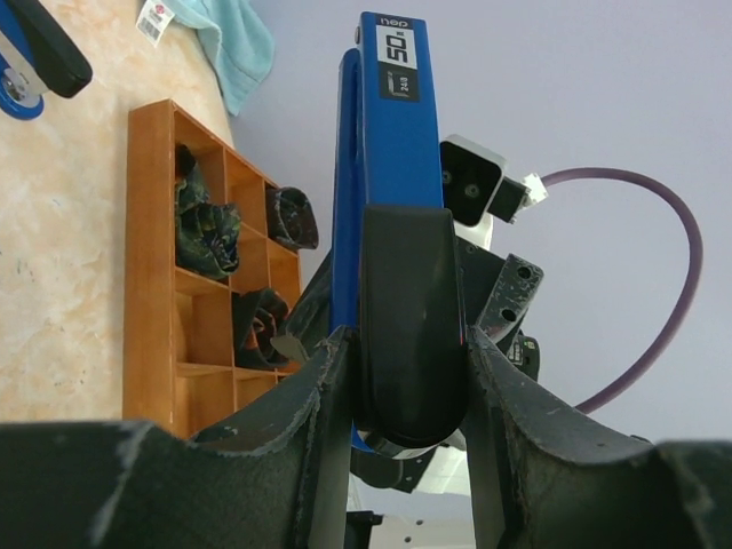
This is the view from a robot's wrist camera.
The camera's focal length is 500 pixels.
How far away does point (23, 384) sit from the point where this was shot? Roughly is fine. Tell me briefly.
354 mm from the camera.
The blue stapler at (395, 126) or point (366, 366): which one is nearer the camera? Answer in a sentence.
The nearer one is point (366, 366).
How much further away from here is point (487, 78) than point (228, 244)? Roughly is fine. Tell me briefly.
Close to 185 mm.
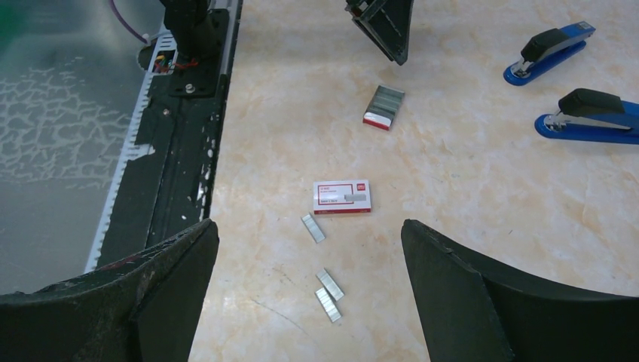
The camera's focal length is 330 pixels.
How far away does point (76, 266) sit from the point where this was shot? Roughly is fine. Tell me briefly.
374 mm from the camera.
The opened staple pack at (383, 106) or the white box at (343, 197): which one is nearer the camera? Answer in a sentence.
The nearer one is the white box.
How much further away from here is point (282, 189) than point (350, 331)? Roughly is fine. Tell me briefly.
Close to 78 mm.
